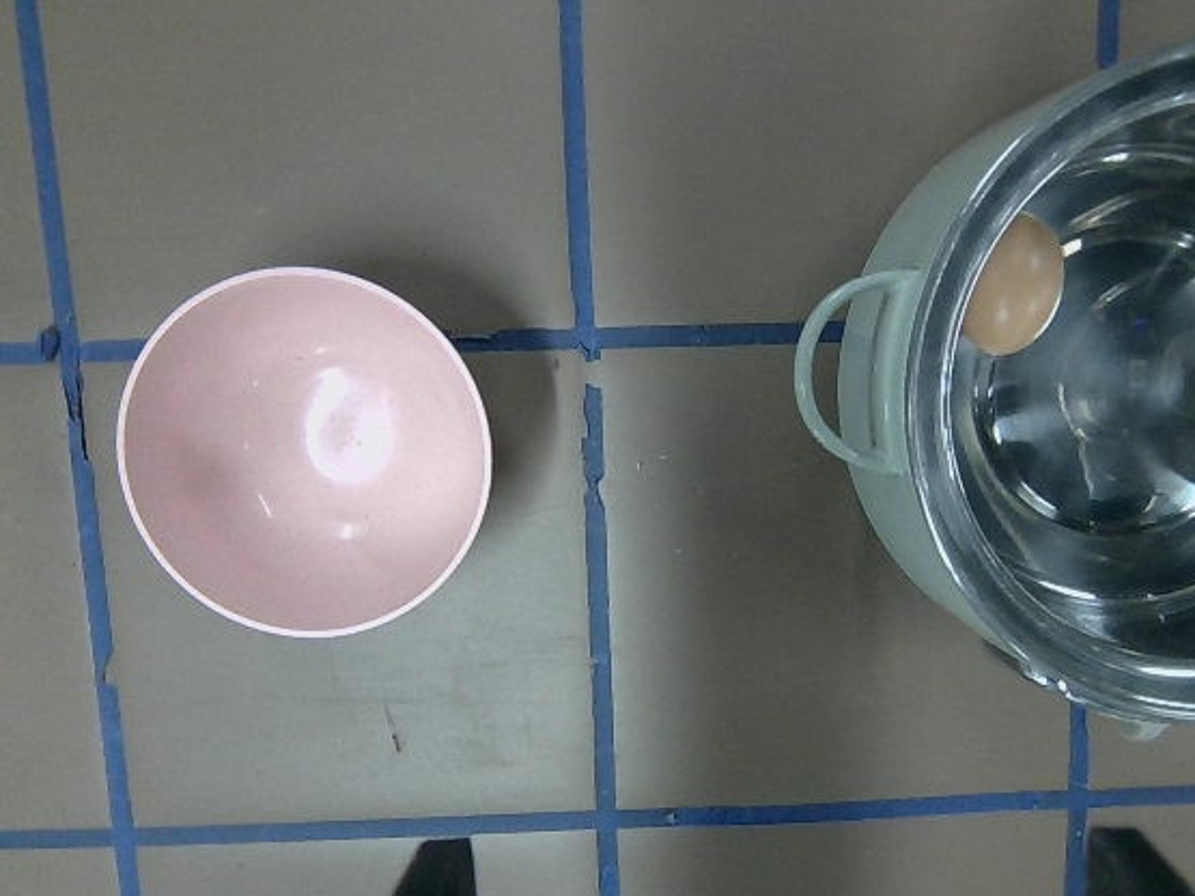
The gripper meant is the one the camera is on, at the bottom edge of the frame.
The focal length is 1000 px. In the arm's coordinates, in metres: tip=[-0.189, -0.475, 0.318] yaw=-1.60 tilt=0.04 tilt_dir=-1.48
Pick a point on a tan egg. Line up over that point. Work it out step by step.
Tan egg: at (1017, 294)
Spot straight below the gripper: (698, 548)
Offset right in the picture ≈ 0.126 m
Offset up in the picture ≈ 0.111 m
Picture right, in the arm's axes = (cos(yaw), sin(yaw)) = (cos(-1.60), sin(-1.60)) = (-0.029, -1.000)
Picture up, in the arm's axes = (-sin(yaw), cos(yaw)) = (1.000, -0.029)
Move = offset right × picture right + offset up × picture up = 0.126 × (-0.029, -1.000) + 0.111 × (1.000, -0.029) = (0.107, -0.129) m
Target = tip + move = (-0.189, -0.475) + (0.107, -0.129) = (-0.082, -0.604) m
Length of the move = √(0.107² + (-0.129)²) = 0.168 m
Lined up to begin with (within 0.02 m)? 0.168 ≥ 0.02, so no
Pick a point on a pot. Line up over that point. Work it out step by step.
Pot: at (1135, 496)
Spot straight below the gripper: (698, 548)
Offset right in the picture ≈ 0.194 m
Offset up in the picture ≈ 0.025 m
Picture right, in the arm's axes = (cos(yaw), sin(yaw)) = (cos(-1.60), sin(-1.60)) = (-0.029, -1.000)
Picture up, in the arm's axes = (-sin(yaw), cos(yaw)) = (1.000, -0.029)
Move = offset right × picture right + offset up × picture up = 0.194 × (-0.029, -1.000) + 0.025 × (1.000, -0.029) = (0.019, -0.195) m
Target = tip + move = (-0.189, -0.475) + (0.019, -0.195) = (-0.170, -0.670) m
Length of the move = √(0.019² + (-0.195)²) = 0.196 m
Lined up to begin with (within 0.02 m)? 0.196 ≥ 0.02, so no
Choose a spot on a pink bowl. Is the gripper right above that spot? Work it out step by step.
Pink bowl: at (304, 444)
Spot straight below the gripper: (698, 548)
Offset right in the picture ≈ -0.181 m
Offset up in the picture ≈ 0.054 m
Picture right, in the arm's axes = (cos(yaw), sin(yaw)) = (cos(-1.60), sin(-1.60)) = (-0.029, -1.000)
Picture up, in the arm's axes = (-sin(yaw), cos(yaw)) = (1.000, -0.029)
Move = offset right × picture right + offset up × picture up = -0.181 × (-0.029, -1.000) + 0.054 × (1.000, -0.029) = (0.059, 0.179) m
Target = tip + move = (-0.189, -0.475) + (0.059, 0.179) = (-0.130, -0.296) m
Length of the move = √(0.059² + 0.179²) = 0.188 m
Lined up (within 0.02 m)? 0.188 ≥ 0.02, so no
